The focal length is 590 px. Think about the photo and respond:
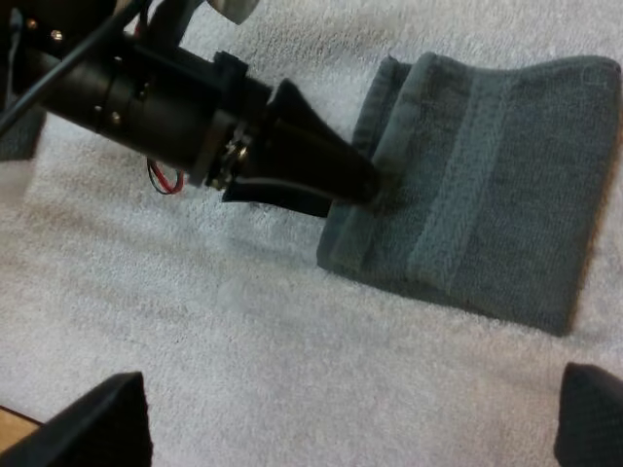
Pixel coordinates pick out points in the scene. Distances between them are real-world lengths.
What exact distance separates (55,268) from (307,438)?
25.8cm

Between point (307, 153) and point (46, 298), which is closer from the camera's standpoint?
point (307, 153)

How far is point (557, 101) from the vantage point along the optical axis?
337 mm

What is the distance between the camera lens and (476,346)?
32.8 centimetres

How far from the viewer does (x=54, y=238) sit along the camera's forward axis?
49.0 cm

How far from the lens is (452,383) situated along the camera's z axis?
0.329 metres

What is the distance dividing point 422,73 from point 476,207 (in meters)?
0.094

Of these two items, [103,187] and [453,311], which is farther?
[103,187]

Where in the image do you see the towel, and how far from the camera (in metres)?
[487, 185], 0.344 metres

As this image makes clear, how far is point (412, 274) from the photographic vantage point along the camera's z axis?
0.350 metres

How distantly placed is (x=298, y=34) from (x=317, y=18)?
0.057ft

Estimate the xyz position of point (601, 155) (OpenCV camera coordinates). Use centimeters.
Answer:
(15.2, -4.7, 32.2)

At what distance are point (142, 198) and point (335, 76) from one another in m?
0.175

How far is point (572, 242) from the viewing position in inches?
12.54

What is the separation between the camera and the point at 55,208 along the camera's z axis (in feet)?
1.631

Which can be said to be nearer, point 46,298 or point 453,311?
point 453,311

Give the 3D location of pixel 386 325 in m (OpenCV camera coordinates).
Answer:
(0.040, 0.049, 0.352)

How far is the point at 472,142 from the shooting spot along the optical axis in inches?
13.89
